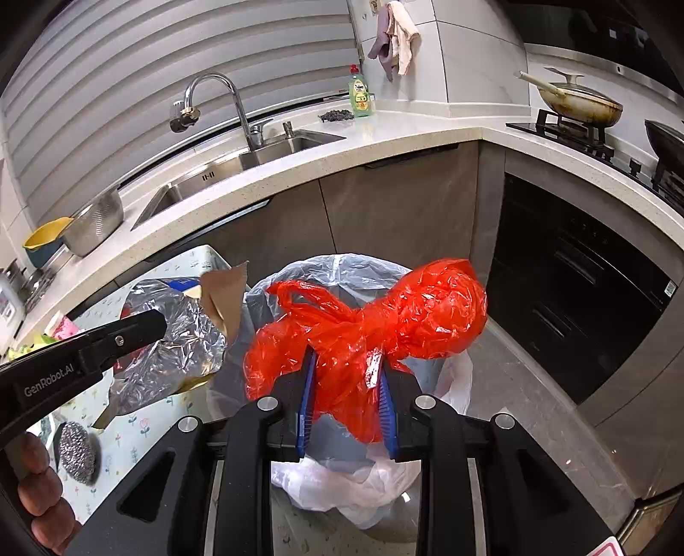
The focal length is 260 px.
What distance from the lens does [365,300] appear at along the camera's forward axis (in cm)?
32.0

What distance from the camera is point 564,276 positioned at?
1.825 ft

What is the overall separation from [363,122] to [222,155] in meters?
0.532

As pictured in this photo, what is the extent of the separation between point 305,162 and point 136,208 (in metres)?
0.624

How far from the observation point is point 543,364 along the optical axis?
2.403 ft

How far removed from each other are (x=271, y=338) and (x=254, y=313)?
185 millimetres

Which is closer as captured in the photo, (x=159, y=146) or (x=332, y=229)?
(x=332, y=229)

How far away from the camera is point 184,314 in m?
0.136

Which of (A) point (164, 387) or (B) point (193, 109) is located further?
(B) point (193, 109)

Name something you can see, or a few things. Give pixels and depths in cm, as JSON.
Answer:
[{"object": "knotted red plastic bag", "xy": [427, 312], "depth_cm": 11.3}]

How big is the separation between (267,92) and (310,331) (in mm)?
1086

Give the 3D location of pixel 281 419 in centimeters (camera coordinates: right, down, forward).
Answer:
(-1.9, 4.1, 7.3)

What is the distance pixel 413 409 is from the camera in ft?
0.245

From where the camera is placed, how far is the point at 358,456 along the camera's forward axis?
0.501ft

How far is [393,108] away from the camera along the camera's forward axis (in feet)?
2.852

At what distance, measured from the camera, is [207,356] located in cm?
13.6

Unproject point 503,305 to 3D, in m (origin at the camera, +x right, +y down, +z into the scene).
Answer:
(0.597, 0.067, 0.864)

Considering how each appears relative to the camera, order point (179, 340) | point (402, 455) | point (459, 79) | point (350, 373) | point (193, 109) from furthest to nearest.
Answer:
1. point (459, 79)
2. point (193, 109)
3. point (179, 340)
4. point (350, 373)
5. point (402, 455)
